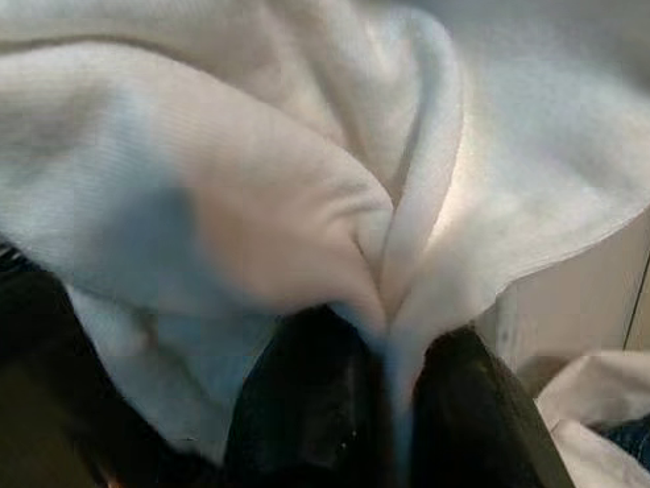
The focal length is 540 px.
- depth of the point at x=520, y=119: 82 millimeters
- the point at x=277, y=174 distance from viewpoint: 69 millimeters
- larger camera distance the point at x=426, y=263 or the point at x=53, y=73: the point at x=426, y=263
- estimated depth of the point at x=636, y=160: 79 millimeters
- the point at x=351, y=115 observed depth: 80 millimeters
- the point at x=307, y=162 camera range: 72 millimeters
